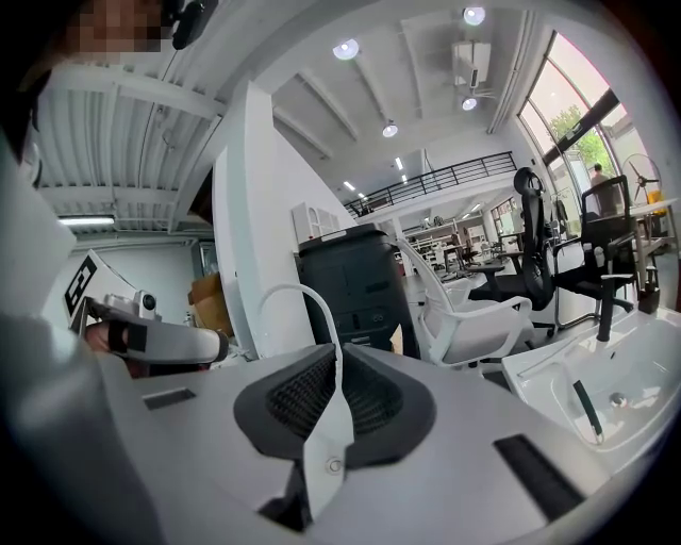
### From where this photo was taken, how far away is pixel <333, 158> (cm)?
495 centimeters

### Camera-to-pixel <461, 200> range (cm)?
403 centimeters

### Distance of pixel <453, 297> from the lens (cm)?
93 centimeters

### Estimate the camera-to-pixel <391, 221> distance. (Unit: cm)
486 centimeters

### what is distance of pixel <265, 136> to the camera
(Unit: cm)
77 centimeters

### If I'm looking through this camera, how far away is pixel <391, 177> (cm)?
528 centimeters

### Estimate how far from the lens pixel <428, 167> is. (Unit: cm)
468 centimeters

